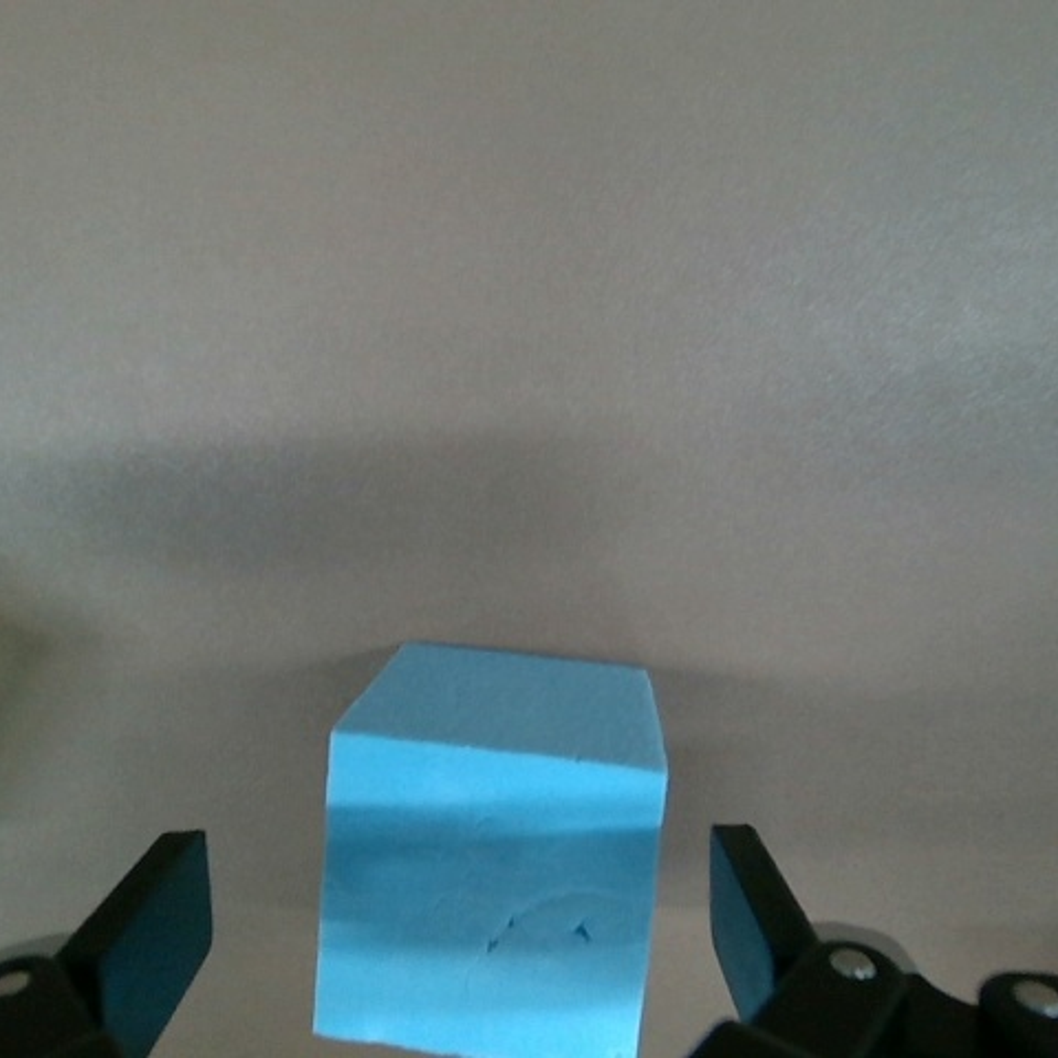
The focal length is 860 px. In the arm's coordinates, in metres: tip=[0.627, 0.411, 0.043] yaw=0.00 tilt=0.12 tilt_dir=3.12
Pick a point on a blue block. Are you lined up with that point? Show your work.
Blue block: at (499, 783)
Spot straight below the gripper: (460, 842)
Gap right in the picture ≈ 0.010 m
Gap up in the picture ≈ 0.020 m
Picture right, in the arm's axes = (cos(yaw), sin(yaw)) = (cos(0.00), sin(0.00)) = (1.000, 0.000)
Picture up, in the arm's axes = (-sin(yaw), cos(yaw)) = (0.000, 1.000)
Move = gap right × picture right + gap up × picture up = 0.010 × (1.000, 0.000) + 0.020 × (0.000, 1.000) = (0.010, 0.020) m
New position = tip + move = (0.627, 0.411) + (0.010, 0.020) = (0.637, 0.431) m
Length of the move = √(0.010² + 0.020²) = 0.022 m
Lined up (within 0.02 m)? 0.022 ≥ 0.02, so no
